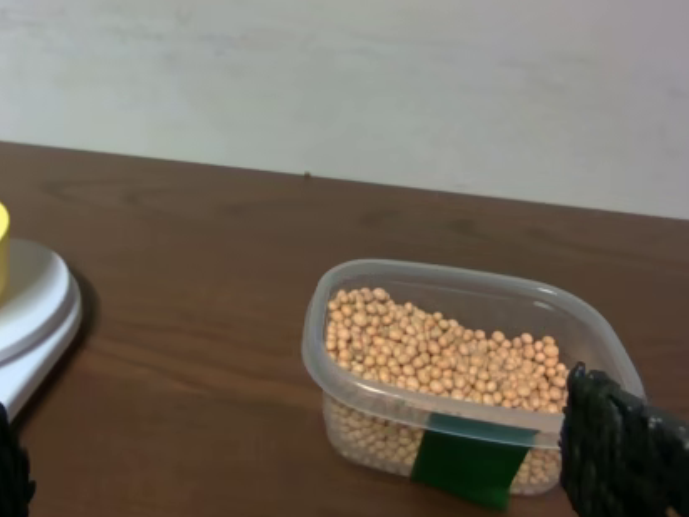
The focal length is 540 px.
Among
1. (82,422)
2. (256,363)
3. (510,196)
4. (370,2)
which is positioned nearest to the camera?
(82,422)

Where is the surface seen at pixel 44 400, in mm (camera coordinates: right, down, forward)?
(-176, 84, 299)

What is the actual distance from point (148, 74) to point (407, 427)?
0.483 m

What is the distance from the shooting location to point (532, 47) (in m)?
0.543

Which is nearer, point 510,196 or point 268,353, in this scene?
point 268,353

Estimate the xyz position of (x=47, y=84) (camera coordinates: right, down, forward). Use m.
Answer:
(-0.340, -0.199, 0.577)

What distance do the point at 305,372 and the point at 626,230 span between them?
40.5 cm

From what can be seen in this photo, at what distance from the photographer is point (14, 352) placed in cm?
28.8

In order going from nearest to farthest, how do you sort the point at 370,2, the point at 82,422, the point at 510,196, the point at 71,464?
1. the point at 71,464
2. the point at 82,422
3. the point at 370,2
4. the point at 510,196

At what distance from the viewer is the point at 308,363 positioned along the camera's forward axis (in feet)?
0.857

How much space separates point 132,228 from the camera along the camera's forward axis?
480 mm

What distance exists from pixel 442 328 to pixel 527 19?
1.164 ft

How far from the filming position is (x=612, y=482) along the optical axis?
0.290ft

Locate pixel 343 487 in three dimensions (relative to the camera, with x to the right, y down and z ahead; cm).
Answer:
(-0.1, 11.9, 28.5)

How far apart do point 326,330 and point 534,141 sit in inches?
15.64

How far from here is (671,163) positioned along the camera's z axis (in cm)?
59.5

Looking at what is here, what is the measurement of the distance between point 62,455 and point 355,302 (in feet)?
0.591

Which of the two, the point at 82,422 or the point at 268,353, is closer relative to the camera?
the point at 82,422

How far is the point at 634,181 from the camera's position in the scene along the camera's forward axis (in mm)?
607

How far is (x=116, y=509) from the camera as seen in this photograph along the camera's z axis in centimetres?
25.3

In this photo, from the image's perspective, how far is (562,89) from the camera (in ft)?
1.842

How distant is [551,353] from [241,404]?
0.588 ft

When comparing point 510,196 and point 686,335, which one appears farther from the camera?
point 510,196
